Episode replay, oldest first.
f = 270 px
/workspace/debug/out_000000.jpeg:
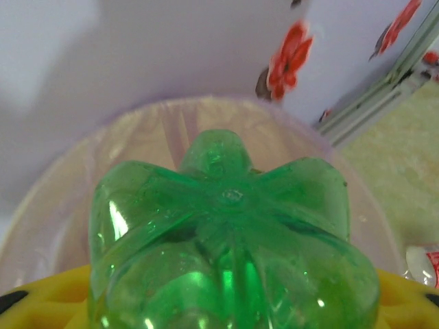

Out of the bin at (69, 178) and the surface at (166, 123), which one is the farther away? surface at (166, 123)
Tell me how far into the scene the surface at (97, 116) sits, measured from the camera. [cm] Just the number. 20.8
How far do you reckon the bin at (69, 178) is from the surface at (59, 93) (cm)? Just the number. 7.0
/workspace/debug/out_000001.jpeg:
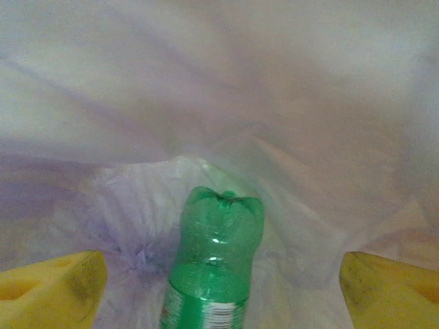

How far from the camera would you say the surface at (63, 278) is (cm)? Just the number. 7.7
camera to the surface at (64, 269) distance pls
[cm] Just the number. 8.1
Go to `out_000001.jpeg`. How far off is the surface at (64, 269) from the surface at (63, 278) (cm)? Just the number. 0.4
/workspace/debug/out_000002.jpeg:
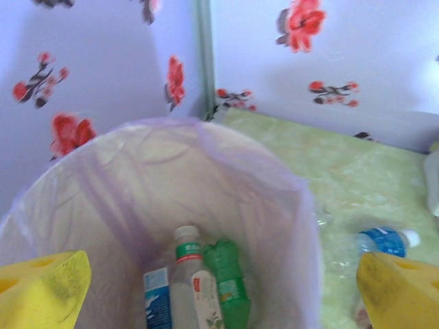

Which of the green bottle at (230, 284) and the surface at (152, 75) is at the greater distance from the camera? surface at (152, 75)
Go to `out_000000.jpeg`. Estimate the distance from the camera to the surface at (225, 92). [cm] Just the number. 28.6
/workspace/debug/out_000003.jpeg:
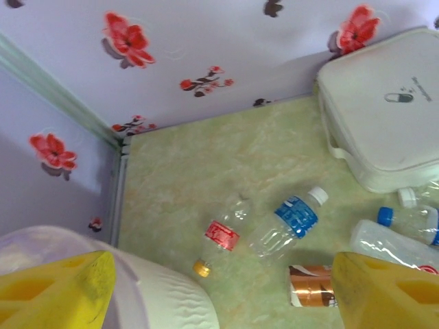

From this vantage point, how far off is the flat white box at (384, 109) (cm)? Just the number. 44.4
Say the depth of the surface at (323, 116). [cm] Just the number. 52.6
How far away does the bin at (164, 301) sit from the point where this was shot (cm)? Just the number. 30.2
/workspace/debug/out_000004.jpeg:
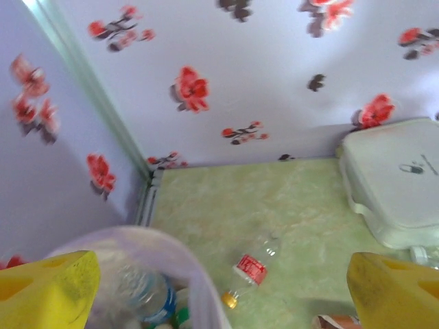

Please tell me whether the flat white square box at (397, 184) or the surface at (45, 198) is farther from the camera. flat white square box at (397, 184)
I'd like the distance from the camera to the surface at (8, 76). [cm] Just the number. 39.8
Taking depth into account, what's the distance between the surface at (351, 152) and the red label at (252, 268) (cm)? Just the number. 32.7
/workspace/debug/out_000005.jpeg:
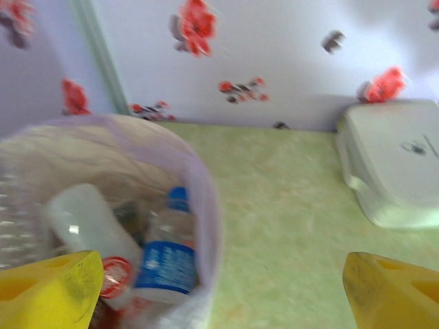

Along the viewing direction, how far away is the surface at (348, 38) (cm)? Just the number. 50.6
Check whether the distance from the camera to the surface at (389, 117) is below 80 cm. yes
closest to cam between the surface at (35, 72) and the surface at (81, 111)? surface at (35, 72)
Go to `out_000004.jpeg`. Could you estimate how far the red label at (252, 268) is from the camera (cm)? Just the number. 50.4
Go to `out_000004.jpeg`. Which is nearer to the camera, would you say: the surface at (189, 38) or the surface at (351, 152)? surface at (189, 38)
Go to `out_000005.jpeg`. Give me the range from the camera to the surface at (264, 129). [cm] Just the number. 67.9
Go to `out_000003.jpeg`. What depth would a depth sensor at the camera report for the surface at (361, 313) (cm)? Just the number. 7.3
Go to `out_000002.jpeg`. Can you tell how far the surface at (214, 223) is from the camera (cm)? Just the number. 43.6
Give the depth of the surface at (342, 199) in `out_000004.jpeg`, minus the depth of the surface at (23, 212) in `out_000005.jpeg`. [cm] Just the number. 34.2
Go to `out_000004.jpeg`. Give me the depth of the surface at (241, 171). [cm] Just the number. 72.5
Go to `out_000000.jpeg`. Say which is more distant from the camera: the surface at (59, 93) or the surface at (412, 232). surface at (412, 232)
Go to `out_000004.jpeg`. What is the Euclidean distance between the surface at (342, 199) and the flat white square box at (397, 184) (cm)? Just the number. 12.4
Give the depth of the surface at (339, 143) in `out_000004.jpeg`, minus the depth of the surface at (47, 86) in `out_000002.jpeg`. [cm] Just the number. 38.9
